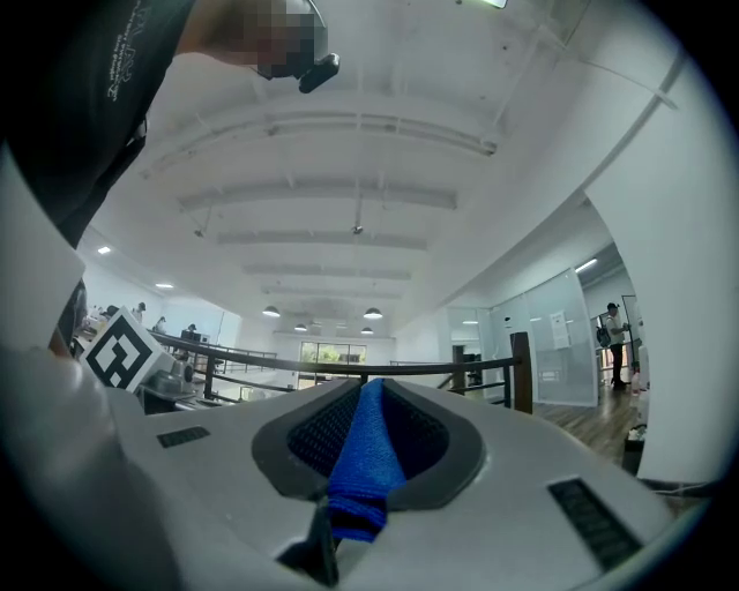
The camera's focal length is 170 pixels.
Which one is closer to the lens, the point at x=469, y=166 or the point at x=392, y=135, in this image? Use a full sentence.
Weighing the point at x=469, y=166 against the point at x=392, y=135 for camera distance, the nearer is the point at x=392, y=135.
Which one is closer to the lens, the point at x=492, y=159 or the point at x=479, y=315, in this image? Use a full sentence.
Weighing the point at x=492, y=159 against the point at x=479, y=315 for camera distance, the nearer is the point at x=492, y=159.
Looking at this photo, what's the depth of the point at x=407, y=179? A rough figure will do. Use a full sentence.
In camera coordinates, the point at x=407, y=179 has a depth of 2.5 metres.
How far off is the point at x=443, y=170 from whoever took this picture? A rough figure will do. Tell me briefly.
The point at x=443, y=170 sits 2.2 metres from the camera.
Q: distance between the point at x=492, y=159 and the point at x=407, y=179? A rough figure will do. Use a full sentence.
Measured point to point, the point at x=492, y=159 and the point at x=407, y=179 are 1.3 metres apart.
